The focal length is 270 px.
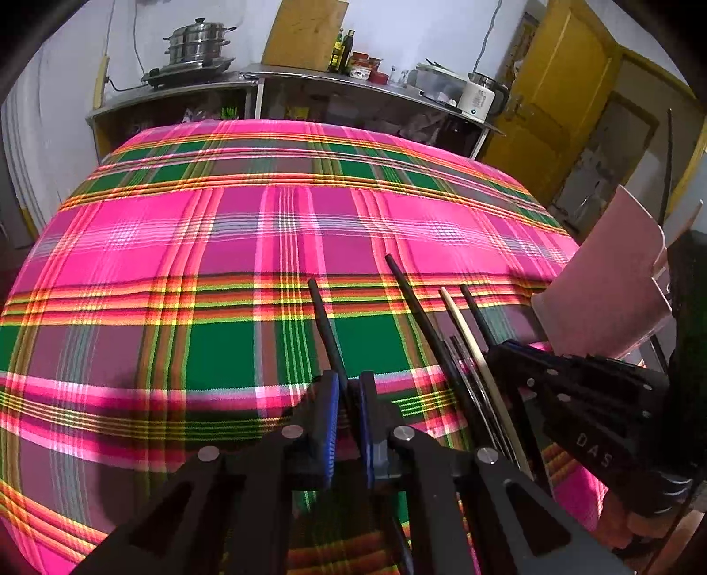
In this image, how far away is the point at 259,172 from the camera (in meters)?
0.226

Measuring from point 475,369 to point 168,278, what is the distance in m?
0.195

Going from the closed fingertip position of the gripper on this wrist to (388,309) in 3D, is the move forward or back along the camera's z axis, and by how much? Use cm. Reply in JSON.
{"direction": "forward", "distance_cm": 3.4}

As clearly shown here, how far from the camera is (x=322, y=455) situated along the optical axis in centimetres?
7.4

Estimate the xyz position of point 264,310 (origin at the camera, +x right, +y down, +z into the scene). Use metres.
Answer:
(-0.047, 0.000, 0.143)

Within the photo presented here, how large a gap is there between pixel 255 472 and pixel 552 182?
2173 millimetres

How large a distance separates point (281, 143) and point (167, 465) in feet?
1.102

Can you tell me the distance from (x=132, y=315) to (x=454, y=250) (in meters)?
0.239

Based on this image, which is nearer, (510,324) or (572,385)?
(572,385)

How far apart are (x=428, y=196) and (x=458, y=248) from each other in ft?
0.272

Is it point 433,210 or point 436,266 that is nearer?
point 436,266

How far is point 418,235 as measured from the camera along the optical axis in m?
0.215

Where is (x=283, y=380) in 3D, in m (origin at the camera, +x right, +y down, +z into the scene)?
(-0.032, 0.034, 0.123)

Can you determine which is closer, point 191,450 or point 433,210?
point 191,450

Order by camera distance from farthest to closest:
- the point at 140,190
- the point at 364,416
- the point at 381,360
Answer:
1. the point at 140,190
2. the point at 381,360
3. the point at 364,416

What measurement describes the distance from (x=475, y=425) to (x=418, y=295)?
0.090 m

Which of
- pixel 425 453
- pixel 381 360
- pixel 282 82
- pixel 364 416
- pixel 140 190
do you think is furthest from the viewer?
pixel 282 82

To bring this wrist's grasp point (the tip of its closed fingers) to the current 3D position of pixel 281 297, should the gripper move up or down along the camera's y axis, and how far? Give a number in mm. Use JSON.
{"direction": "up", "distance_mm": 42}

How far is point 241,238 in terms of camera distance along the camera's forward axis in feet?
0.551

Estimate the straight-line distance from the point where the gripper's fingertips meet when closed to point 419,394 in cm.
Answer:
3.8

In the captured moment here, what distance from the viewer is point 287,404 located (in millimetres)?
117

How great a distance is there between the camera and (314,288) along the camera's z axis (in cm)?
15.9

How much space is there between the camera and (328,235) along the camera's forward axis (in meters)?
0.189

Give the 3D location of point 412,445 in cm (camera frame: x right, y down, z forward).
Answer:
(1.9, 4.1, 7.3)

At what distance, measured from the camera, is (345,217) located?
0.207 meters

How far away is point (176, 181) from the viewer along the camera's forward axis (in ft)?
0.640

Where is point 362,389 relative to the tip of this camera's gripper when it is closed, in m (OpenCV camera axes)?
(0.005, -0.002, -0.024)
